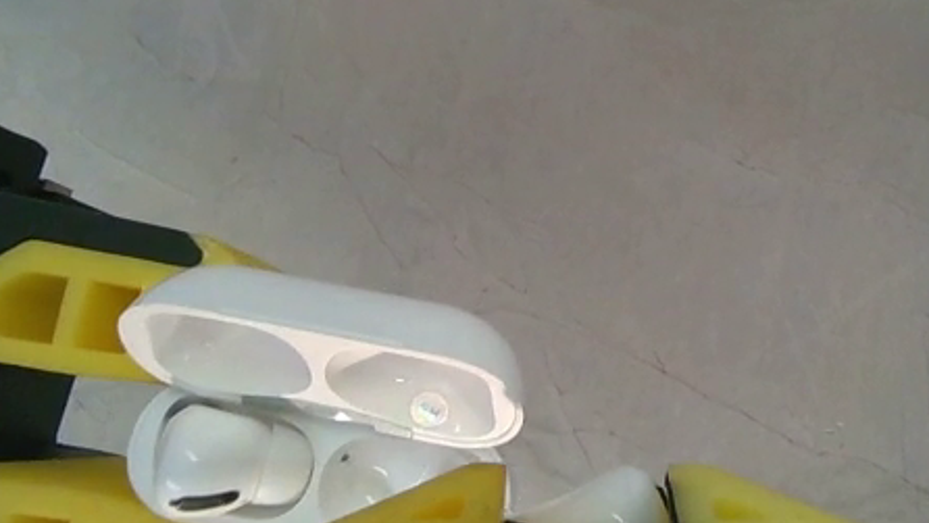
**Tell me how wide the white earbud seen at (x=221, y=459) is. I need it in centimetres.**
1.4 centimetres.

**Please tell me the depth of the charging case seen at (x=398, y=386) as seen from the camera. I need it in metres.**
0.119 metres.

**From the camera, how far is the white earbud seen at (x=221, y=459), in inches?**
4.6 inches.

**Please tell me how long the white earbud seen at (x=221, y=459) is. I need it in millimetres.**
21 millimetres.

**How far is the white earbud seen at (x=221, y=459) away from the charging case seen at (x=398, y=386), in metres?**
0.028 metres.

